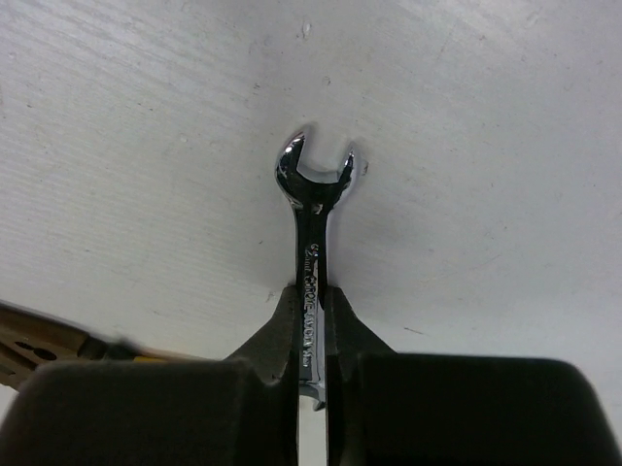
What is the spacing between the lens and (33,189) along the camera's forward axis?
120mm

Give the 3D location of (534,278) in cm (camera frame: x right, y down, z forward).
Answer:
(8.2, 1.6, 14.2)

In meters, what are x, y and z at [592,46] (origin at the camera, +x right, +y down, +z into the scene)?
(0.068, -0.047, 0.093)

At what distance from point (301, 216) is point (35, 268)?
0.339 feet

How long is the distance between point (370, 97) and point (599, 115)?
63 millimetres

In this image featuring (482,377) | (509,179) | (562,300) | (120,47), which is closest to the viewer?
(482,377)

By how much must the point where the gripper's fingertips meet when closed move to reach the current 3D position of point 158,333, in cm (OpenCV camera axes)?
(-6.6, 1.9, 1.6)

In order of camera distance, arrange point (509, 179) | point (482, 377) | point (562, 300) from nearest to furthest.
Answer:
point (482, 377) → point (509, 179) → point (562, 300)

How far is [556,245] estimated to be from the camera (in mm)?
133

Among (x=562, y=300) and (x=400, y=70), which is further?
(x=562, y=300)

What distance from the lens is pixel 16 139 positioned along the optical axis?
10.9cm

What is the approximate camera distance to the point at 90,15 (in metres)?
0.089

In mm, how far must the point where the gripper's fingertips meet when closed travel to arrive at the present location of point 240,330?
37

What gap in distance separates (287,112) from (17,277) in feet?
0.403

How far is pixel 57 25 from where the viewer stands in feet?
0.298

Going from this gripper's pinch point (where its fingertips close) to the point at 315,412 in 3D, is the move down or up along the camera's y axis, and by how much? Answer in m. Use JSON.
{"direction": "down", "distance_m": 0.072}

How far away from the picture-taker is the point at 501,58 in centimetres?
9.5

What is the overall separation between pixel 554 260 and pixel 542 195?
0.103ft

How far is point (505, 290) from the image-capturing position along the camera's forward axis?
147 mm

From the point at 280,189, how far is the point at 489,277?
3.34 inches

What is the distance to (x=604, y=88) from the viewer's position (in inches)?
3.92

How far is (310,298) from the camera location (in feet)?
0.455

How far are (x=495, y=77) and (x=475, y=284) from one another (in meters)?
0.077

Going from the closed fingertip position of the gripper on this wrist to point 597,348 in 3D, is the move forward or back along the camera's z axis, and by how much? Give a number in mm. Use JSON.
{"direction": "forward", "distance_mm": 21}

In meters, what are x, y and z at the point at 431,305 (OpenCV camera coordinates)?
(0.046, 0.028, 0.152)

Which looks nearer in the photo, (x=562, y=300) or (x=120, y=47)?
(x=120, y=47)

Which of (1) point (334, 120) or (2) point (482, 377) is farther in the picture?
(1) point (334, 120)
